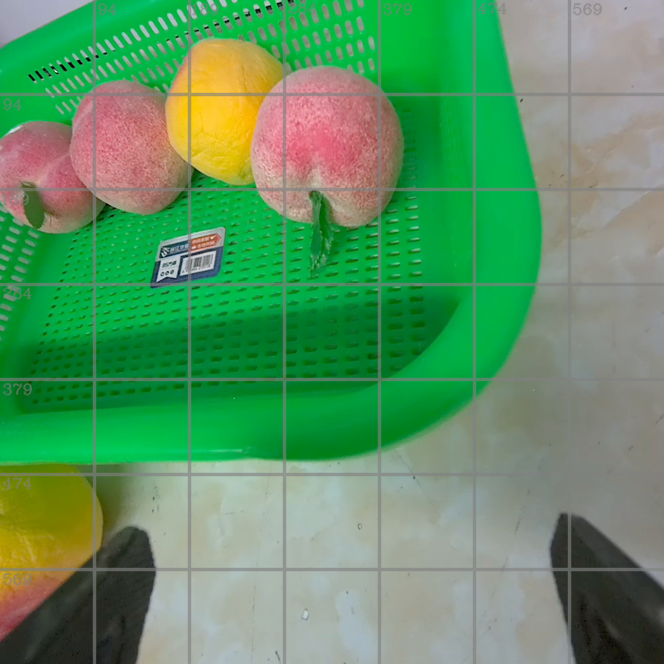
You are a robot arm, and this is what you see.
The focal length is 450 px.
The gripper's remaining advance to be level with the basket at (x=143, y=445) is 5 cm.
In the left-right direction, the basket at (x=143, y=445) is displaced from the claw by 7 cm left.
